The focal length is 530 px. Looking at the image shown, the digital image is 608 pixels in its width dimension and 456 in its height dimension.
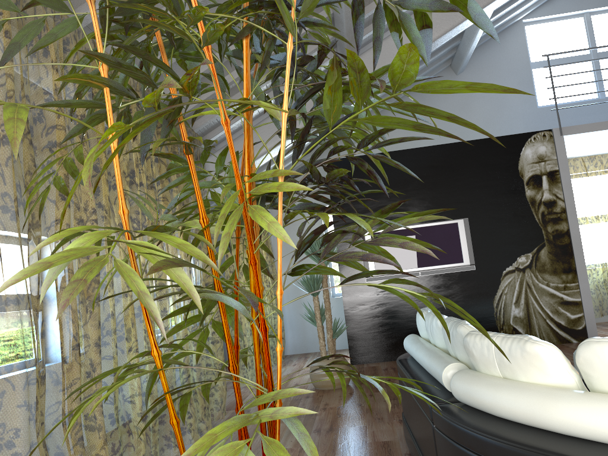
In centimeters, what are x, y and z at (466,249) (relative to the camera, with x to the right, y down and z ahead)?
(199, 26, 645)

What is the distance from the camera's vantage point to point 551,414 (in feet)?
4.85

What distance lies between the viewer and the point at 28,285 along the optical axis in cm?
575

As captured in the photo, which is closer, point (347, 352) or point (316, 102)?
point (316, 102)

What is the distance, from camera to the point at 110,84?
3.24ft

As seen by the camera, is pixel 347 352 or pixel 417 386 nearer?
pixel 417 386

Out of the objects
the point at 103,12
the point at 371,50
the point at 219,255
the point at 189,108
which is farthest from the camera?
the point at 371,50

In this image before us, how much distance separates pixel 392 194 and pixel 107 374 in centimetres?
586

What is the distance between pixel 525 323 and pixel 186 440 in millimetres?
4401

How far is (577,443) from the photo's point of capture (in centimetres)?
141

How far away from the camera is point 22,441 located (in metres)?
5.66

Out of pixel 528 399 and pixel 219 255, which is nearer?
pixel 219 255

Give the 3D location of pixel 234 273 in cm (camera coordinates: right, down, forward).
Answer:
(-19, 12, 142)

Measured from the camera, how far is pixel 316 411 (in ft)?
14.2

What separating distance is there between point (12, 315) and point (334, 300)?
4.42 m

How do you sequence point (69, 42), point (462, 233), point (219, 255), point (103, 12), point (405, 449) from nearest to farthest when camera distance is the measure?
1. point (219, 255)
2. point (103, 12)
3. point (405, 449)
4. point (462, 233)
5. point (69, 42)

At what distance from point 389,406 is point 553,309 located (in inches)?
237

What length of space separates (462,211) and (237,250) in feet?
18.8

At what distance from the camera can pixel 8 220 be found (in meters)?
6.28

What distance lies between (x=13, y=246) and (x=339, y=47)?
14.2ft

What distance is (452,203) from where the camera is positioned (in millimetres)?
6568

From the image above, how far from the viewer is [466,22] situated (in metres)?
5.27

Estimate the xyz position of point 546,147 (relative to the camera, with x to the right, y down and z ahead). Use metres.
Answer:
(3.00, -1.00, 6.52)
